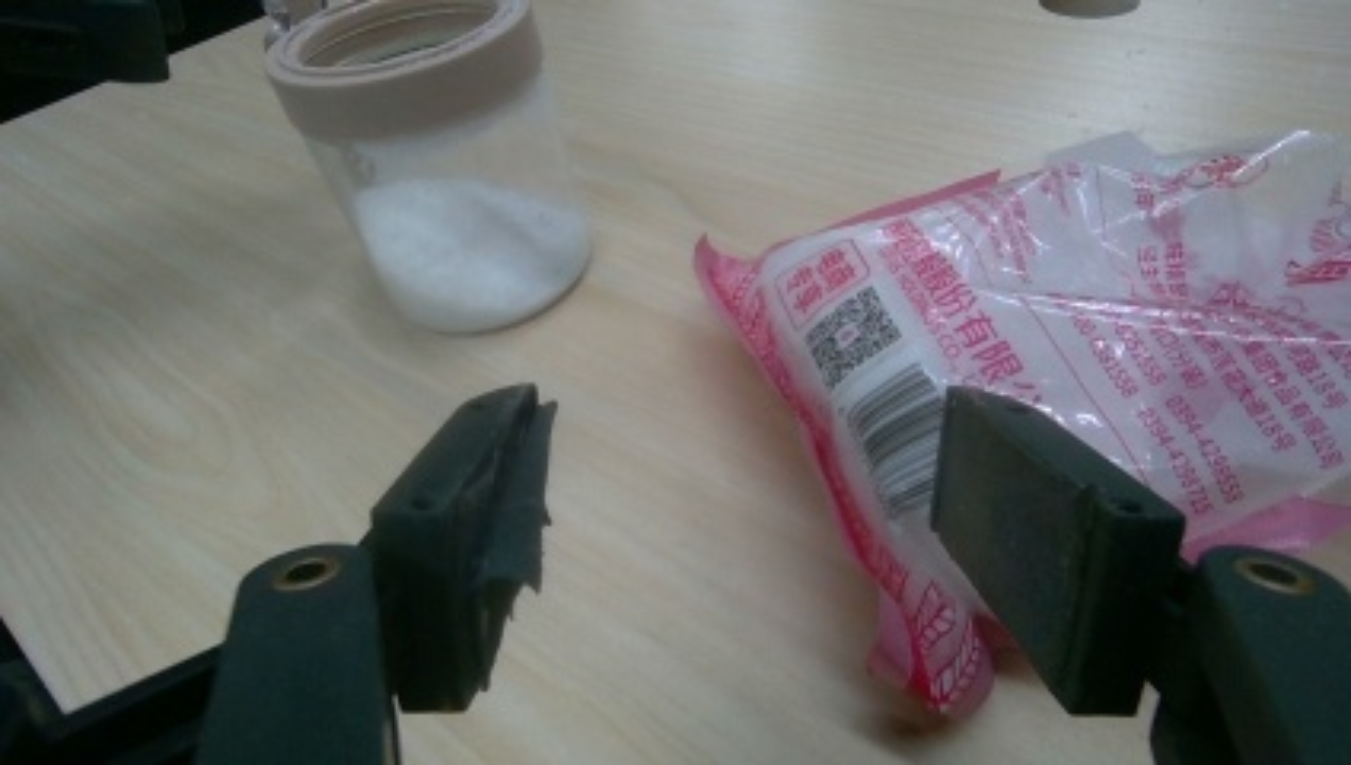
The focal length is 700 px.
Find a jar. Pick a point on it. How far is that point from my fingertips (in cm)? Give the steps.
Where the fingertips would meet: pixel (728, 422), depth: about 11.2 cm
Jar: pixel (406, 78), depth: about 18.1 cm
Ahead = object depth - fingertip depth = 18.1 - 11.2 = 6.9 cm
Right of the fingertips: about -7.9 cm
Down from the fingertips: about -8.6 cm
Distance = sqrt(ahead^2 + right^2 + down^2) = sqrt(6.9^2 + (-7.9)^2 + (-8.6)^2) = 13.6 cm
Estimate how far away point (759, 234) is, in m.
0.27
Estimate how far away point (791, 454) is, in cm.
19.5
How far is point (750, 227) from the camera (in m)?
0.27
